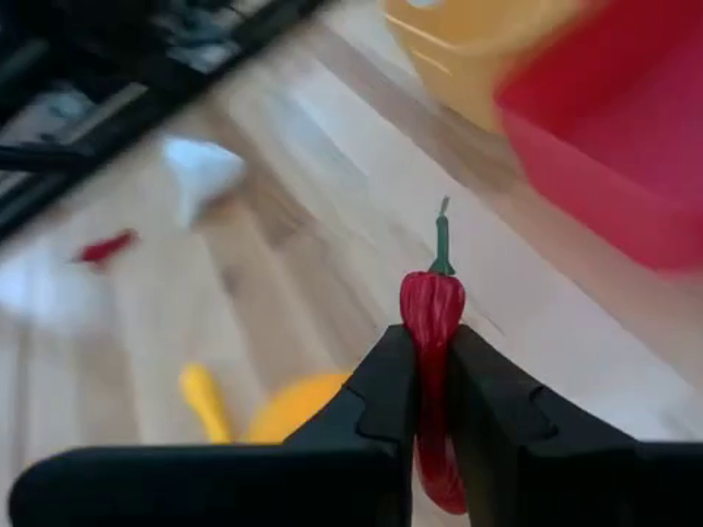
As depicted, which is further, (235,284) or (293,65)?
(293,65)

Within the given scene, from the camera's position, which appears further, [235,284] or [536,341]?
[235,284]

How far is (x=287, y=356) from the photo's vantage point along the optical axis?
29.3cm

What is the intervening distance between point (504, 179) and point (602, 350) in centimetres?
12.6

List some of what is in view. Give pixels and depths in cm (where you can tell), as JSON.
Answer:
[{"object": "green stem", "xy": [443, 233]}, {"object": "red chilli", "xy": [431, 316], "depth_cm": 10.1}]

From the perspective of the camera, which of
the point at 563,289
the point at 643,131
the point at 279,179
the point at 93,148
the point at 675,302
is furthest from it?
the point at 93,148

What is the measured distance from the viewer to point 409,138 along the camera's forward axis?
0.36m

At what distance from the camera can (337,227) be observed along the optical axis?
0.34m

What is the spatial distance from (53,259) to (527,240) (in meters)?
0.45

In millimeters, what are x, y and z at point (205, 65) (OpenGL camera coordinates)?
(-164, 224, -548)

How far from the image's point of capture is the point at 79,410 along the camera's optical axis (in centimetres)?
34.7

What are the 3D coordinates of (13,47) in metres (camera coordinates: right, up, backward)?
(-0.522, 0.335, -0.768)

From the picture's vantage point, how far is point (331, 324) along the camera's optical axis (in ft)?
0.96

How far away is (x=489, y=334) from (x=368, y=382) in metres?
0.18

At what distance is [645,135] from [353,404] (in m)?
0.28

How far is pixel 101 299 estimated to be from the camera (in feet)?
1.35

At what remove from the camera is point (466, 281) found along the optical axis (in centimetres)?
26.6

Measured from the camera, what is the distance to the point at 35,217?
1.837ft
